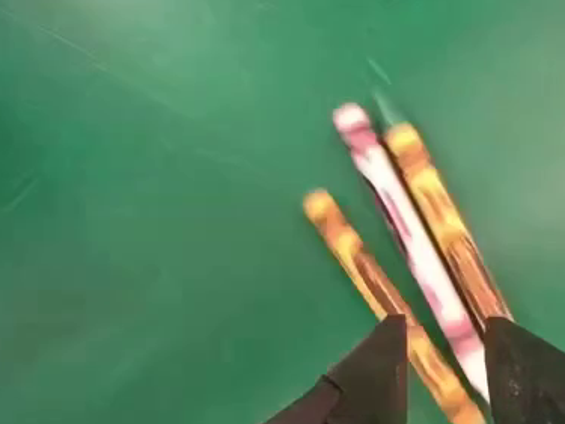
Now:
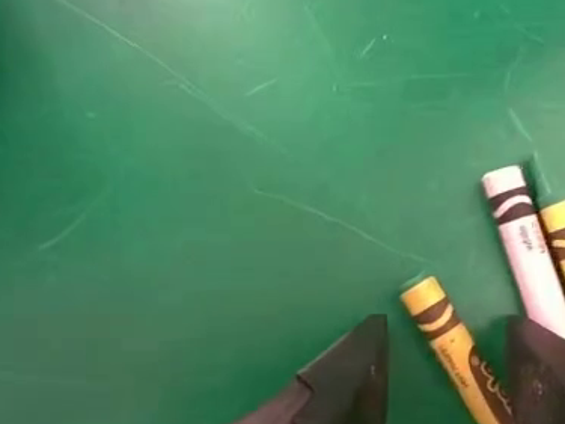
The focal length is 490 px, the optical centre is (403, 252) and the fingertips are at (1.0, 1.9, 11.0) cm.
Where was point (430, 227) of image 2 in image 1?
[305, 156]
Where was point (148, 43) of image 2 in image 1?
[65, 32]
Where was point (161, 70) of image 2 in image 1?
[80, 54]
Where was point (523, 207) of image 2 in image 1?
[368, 136]
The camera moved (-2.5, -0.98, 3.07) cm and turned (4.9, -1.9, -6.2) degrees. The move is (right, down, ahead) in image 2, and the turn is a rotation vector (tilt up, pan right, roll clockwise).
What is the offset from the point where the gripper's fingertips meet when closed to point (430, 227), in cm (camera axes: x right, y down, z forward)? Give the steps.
Same point in image 1: (305, 156)
Lens distortion: small
With the camera's turn undone = (305, 156) rotated by (-4.9, 1.9, 6.2) degrees = (331, 190)
Disparity in x = 331 - 430 = -99 px
Pixels from centre = 331 - 403 = -72 px
Depth = (focal length * move right - pixels from centre * move ahead) / disparity = (490 * (-2.5) - (-72) * 3.07) / (-99) = (-1225 - (-221.04)) / (-99) = -1003.96 / (-99) = 10.1 cm
Right of the camera = (x - centre x) * depth / focal length = (430 - 403) * 10.1 / 490 = 0.6 cm
Down from the camera = (y - centre y) * depth / focal length = (227 - 252) * 10.1 / 490 = -0.5 cm
From the fingertips = (right, down, depth) - fingertips = (0.6, -0.5, 10.1) - (1.0, 1.9, 11.0) = (-0.4, -2.4, -0.9) cm
Is that point where the fingertips would close? no
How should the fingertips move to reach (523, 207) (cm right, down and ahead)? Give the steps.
Same point in image 1: (368, 136)
Lens distortion: small
With the camera's turn undone = (368, 136) rotated by (-4.9, 1.9, 6.2) degrees = (395, 177)
Disparity in x = 395 - 523 = -128 px
Pixels from centre = 395 - 403 = -8 px
Depth = (focal length * move right - pixels from centre * move ahead) / disparity = (490 * (-2.5) - (-8) * 3.07) / (-128) = (-1225 - (-24.56)) / (-128) = -1200.44 / (-128) = 9.4 cm
Right of the camera = (x - centre x) * depth / focal length = (523 - 403) * 9.4 / 490 = 2.3 cm
Down from the camera = (y - centre y) * depth / focal length = (207 - 252) * 9.4 / 490 = -0.9 cm
From the fingertips = (right, down, depth) - fingertips = (2.3, -0.9, 9.4) - (1.0, 1.9, 11.0) = (1.3, -2.8, -1.6) cm
Is that point where the fingertips would close? no
